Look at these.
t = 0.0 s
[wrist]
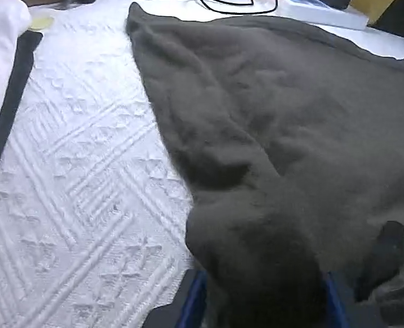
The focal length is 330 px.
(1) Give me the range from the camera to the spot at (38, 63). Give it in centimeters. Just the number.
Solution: 23.5
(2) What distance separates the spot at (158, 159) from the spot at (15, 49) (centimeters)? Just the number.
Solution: 14.8
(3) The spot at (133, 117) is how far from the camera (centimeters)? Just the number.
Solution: 20.6
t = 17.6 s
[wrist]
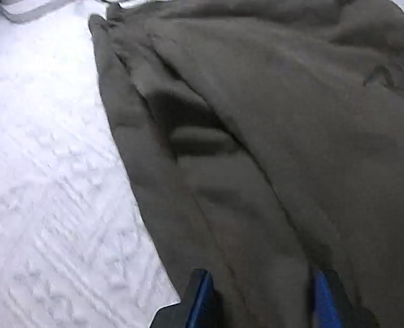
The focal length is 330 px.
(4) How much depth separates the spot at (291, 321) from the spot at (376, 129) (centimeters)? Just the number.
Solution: 4.6
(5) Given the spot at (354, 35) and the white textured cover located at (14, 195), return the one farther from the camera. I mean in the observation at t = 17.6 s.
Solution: spot at (354, 35)
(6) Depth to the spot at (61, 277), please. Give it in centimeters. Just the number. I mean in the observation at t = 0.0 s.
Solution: 12.6
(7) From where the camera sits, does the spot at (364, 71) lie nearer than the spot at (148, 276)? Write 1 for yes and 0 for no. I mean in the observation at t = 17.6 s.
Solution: 0
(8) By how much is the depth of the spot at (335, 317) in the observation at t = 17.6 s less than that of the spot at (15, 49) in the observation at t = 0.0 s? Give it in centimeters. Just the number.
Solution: 12.9
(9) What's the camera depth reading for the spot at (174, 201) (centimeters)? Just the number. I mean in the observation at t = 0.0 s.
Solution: 16.6
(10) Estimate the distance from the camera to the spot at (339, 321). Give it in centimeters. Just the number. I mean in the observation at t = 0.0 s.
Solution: 8.0
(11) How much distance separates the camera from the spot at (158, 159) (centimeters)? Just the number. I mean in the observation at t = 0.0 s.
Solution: 18.4
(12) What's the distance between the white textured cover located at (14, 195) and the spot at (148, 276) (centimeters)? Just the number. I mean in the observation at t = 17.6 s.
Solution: 9.4
